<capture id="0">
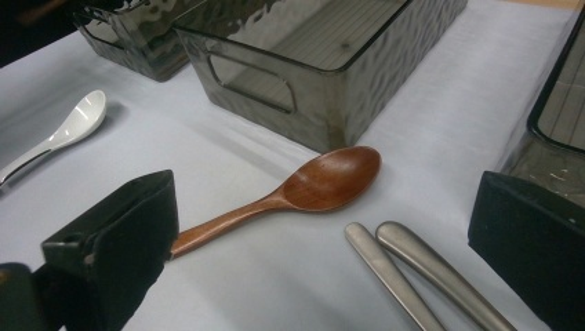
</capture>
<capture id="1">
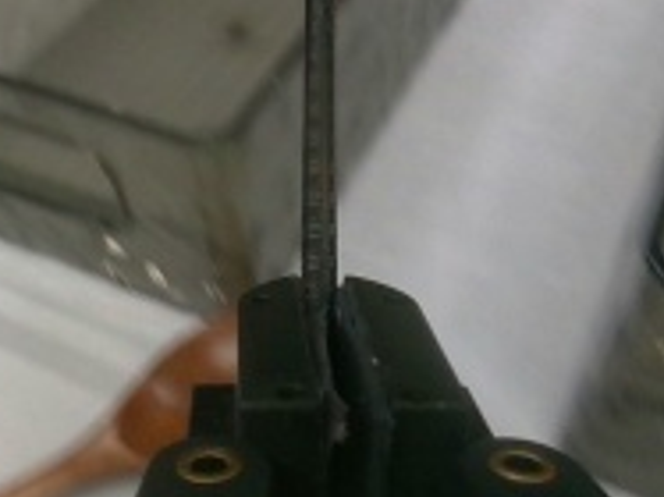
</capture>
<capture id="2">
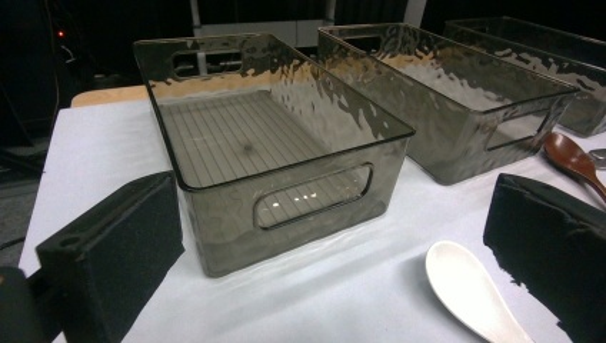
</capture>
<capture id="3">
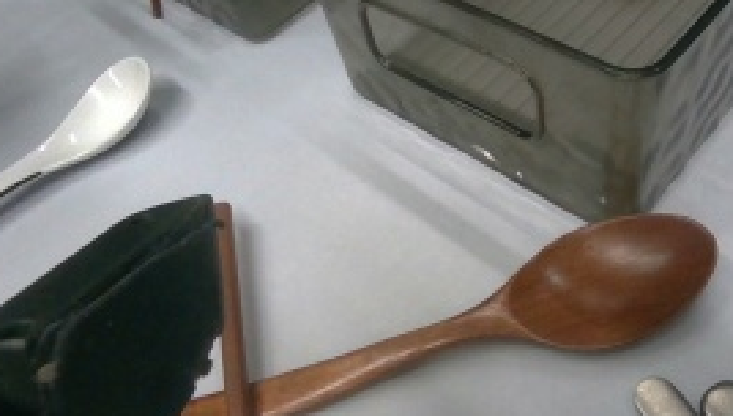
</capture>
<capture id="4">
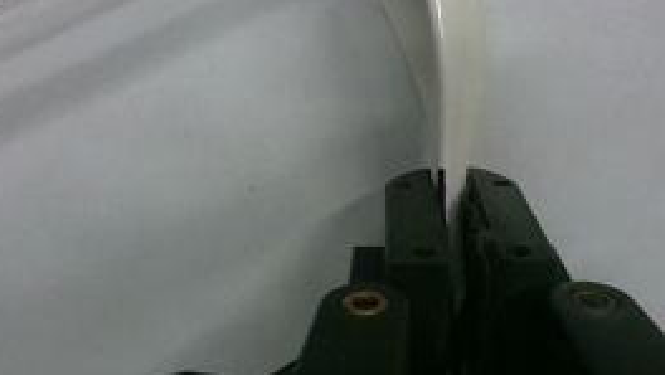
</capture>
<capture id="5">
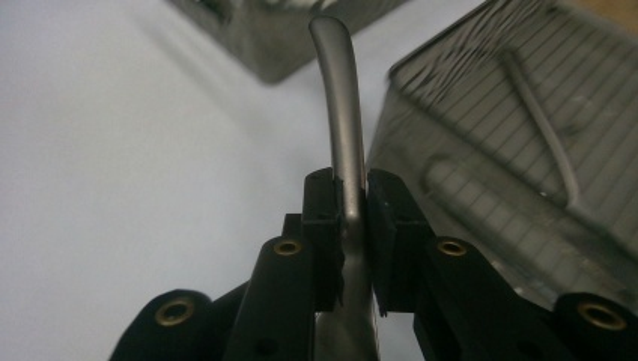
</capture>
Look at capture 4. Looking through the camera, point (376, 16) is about 131 millimeters away.
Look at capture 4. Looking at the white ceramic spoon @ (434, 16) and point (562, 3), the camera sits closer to the white ceramic spoon @ (434, 16).
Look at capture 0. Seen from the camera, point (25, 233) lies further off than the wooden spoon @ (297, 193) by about 31 millimeters.
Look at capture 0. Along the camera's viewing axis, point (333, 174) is 193 millimeters out.
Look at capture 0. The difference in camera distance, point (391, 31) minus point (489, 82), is -55 millimeters.
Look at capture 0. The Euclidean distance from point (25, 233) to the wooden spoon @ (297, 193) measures 207 millimeters.
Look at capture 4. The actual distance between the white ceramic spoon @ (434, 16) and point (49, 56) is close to 89 millimeters.
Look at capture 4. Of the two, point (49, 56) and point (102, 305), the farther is point (49, 56).
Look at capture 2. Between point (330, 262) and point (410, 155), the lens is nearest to point (330, 262).
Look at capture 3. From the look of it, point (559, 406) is 172 millimeters from the camera.
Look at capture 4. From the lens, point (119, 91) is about 128 millimeters away.
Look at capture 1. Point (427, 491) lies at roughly 75 millimeters from the camera.
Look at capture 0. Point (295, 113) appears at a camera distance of 206 millimeters.
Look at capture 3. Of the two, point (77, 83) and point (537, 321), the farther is point (77, 83).
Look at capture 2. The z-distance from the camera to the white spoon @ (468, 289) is 192 millimeters.
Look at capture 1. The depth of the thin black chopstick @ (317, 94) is 119 millimeters.
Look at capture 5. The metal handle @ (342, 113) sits 98 millimeters from the camera.
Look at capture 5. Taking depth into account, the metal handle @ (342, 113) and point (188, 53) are 195 millimeters apart.
